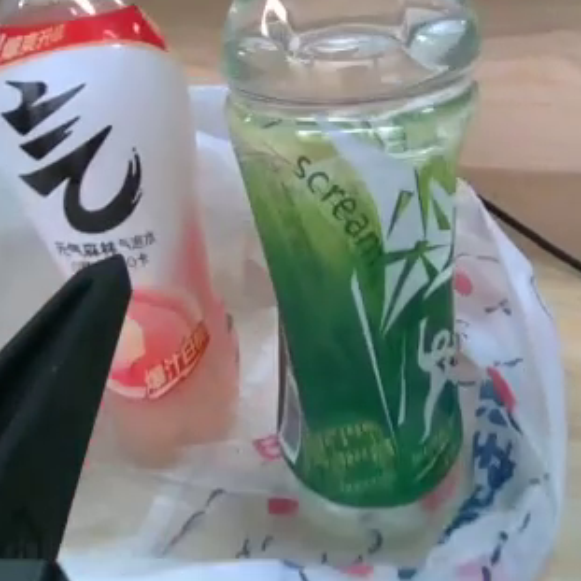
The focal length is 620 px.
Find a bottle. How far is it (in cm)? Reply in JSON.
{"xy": [86, 107], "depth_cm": 18.3}
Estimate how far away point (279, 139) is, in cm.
14.9
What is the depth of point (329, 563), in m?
0.19
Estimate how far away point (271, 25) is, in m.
0.14
